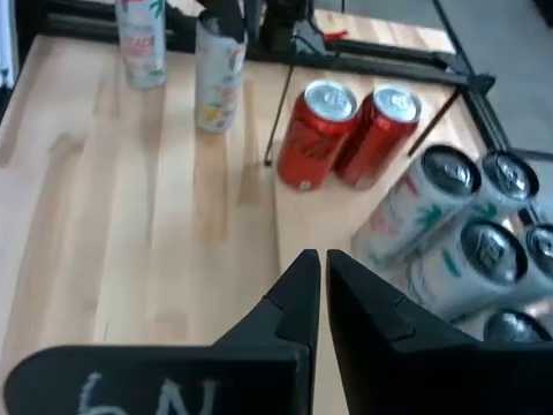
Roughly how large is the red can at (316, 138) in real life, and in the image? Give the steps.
Physical size ≈ 12.6 cm
Edge pixels: (300, 189), (335, 82)
Size in pixels = √((335 - 300)² + (189 - 82)²) = 113 px
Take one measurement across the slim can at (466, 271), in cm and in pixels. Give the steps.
Physical size ≈ 5.5 cm
Edge pixels: (443, 240), (489, 303)
Size in pixels = √((489 - 443)² + (303 - 240)²) = 78 px
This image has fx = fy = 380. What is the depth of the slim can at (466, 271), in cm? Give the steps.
Distance = focal length × physical size / size in pixels = 380 × 5.5 / 78 = 26.8 cm
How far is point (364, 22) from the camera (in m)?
0.766
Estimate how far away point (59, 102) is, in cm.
49.3
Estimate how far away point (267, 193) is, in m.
0.496
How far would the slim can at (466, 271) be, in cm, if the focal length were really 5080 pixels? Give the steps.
Distance = focal length × physical size / size in pixels = 5080 × 5.5 / 78 = 358.2 cm
